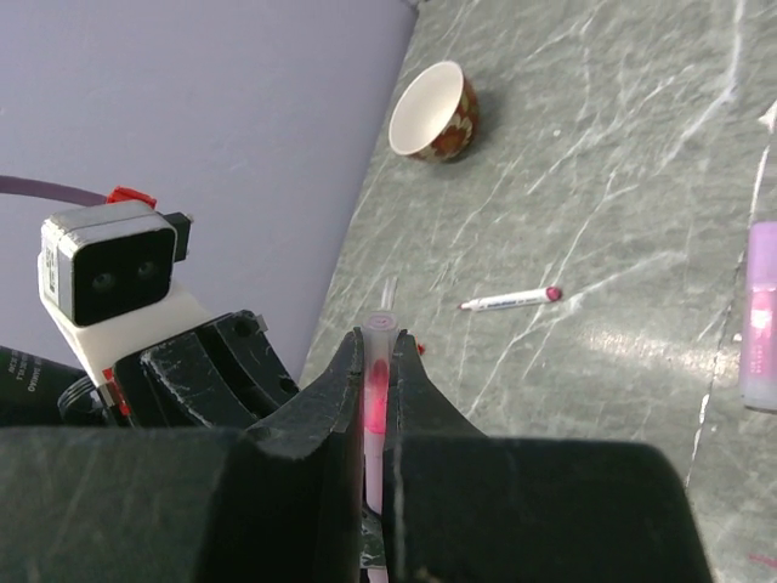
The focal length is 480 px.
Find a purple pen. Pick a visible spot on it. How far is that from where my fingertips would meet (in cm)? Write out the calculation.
Where the fingertips would meet: pixel (380, 348), depth ≈ 14.9 cm
Purple pen: pixel (759, 334), depth ≈ 29.0 cm
Forward = object depth - fingertip depth = 29.0 - 14.9 = 14.1 cm
Right of the fingertips ≈ 22.8 cm
Down from the fingertips ≈ 1.0 cm
Straight-line distance = √(forward² + right² + down²) = √(14.1² + 22.8² + 1.0²) = 26.8 cm
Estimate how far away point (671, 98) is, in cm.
39.4
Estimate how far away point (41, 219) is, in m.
0.518
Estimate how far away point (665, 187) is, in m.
0.375
